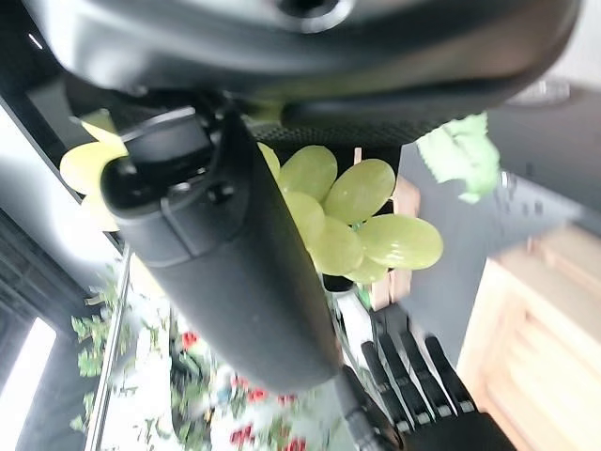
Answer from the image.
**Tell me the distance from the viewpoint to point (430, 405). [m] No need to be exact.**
Roughly 0.27 metres.

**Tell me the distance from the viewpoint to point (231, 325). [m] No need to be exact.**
Roughly 0.06 metres.

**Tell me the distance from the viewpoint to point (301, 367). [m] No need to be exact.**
Roughly 0.07 metres.

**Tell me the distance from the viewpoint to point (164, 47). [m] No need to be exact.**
Roughly 0.04 metres.

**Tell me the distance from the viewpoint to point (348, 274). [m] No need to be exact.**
Roughly 0.12 metres.

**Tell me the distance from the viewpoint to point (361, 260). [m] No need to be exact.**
Roughly 0.11 metres.

